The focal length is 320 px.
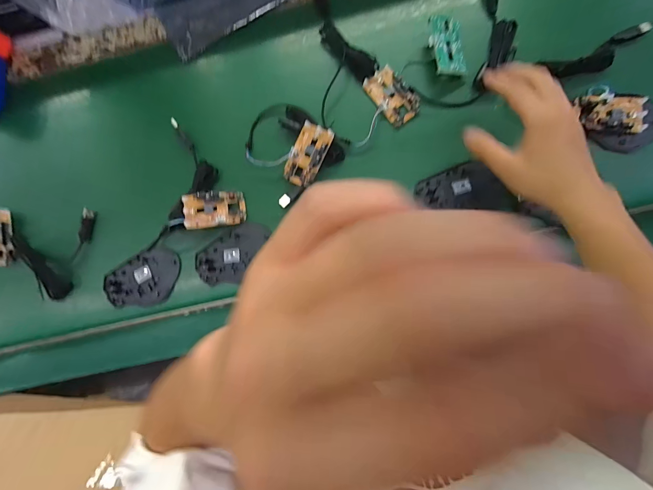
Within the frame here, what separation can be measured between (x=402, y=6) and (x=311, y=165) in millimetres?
284

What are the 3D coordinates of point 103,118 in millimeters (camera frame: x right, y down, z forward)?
(-361, -205, 514)

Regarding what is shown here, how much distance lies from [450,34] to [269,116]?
27.5cm

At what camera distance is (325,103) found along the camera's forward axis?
0.442m

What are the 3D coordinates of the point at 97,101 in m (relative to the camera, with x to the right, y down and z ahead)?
(-0.366, -0.230, 0.508)

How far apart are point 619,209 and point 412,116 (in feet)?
0.835

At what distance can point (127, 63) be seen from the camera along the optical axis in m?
0.502

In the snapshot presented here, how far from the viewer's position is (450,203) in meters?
0.416

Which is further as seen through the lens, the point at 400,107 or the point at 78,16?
the point at 78,16

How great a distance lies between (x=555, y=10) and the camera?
2.113 feet

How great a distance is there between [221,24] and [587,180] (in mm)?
521

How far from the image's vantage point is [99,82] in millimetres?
503

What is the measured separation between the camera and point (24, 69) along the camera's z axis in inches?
20.26

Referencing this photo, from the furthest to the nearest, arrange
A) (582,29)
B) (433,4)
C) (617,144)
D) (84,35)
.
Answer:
(582,29), (84,35), (433,4), (617,144)

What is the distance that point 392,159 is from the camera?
1.418 ft

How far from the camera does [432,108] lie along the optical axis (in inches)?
17.72

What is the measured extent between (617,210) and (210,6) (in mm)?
588

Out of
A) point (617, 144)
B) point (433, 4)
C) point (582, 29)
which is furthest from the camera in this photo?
point (582, 29)

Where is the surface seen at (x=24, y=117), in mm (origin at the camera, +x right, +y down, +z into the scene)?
(-494, -208, 520)

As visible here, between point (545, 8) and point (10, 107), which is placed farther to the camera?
point (545, 8)

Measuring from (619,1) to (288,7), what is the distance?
1.908 ft

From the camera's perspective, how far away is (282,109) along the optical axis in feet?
1.468

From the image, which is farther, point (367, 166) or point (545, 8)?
point (545, 8)
